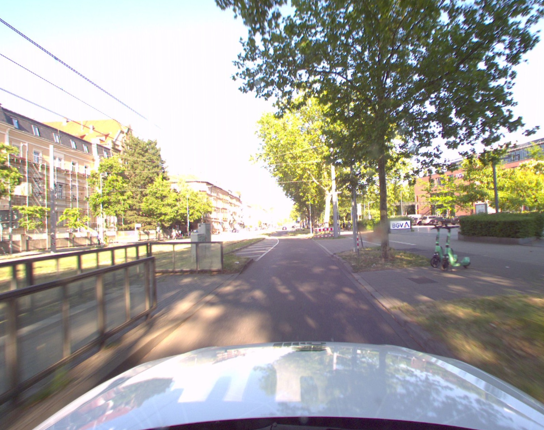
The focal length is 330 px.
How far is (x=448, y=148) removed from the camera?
1171cm

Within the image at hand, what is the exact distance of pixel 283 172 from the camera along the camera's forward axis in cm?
4065

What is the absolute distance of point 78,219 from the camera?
2264 inches

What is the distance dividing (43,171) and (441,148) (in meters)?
55.4

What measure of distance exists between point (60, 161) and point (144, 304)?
58.7 metres

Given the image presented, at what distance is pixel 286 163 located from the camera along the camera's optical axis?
4075 cm

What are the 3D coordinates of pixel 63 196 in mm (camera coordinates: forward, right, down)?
(53092, -31943, -2730)

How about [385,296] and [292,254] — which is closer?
[385,296]

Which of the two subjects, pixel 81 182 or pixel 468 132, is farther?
pixel 81 182

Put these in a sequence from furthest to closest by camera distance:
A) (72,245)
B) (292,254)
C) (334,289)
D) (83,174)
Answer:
(83,174) → (72,245) → (292,254) → (334,289)

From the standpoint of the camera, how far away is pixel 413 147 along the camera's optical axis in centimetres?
1419

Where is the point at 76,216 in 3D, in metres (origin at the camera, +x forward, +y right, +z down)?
(47.48, -26.75, 0.28)

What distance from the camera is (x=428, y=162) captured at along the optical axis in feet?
41.5

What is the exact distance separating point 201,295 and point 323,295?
2484 mm

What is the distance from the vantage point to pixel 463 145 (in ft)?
35.3

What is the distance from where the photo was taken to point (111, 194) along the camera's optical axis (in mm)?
41071

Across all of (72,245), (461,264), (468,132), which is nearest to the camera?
(461,264)

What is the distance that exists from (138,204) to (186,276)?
58.5 m

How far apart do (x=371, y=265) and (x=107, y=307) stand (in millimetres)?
7752

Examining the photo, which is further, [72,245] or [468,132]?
[72,245]

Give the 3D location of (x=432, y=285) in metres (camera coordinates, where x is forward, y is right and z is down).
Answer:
(6.79, 3.47, 1.49)

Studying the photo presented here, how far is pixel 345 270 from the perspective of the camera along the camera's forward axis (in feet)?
32.2

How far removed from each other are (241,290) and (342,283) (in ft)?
7.99
